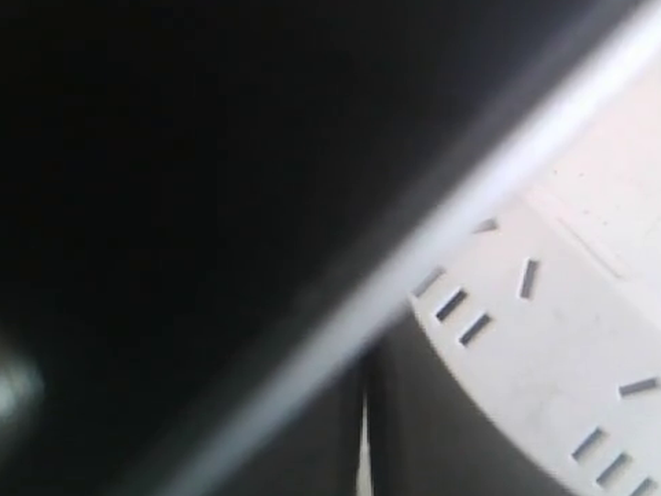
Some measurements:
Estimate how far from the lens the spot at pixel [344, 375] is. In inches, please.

4.0 in

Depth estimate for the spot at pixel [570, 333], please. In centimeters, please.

14.1 cm

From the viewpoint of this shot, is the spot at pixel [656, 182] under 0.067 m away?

no

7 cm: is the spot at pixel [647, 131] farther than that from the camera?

yes

